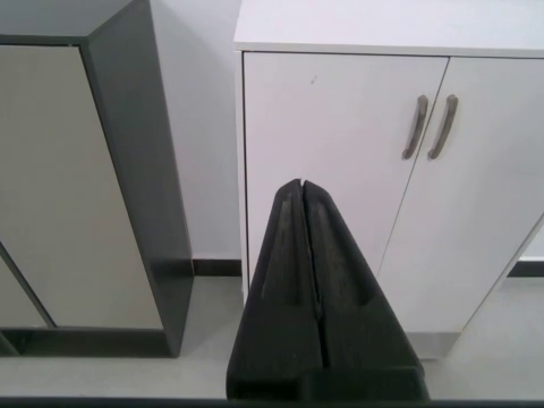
From the camera's viewpoint, the farther of the spot at (68, 119) and the spot at (5, 269) is the spot at (5, 269).
Seen from the camera, the spot at (179, 229) lies at a depth of 102.7 cm.
Looking at the spot at (213, 170) and the spot at (337, 75), what sits nearer the lens is the spot at (337, 75).
The nearer to the camera, of the spot at (102, 49) and the spot at (171, 81), is the spot at (102, 49).
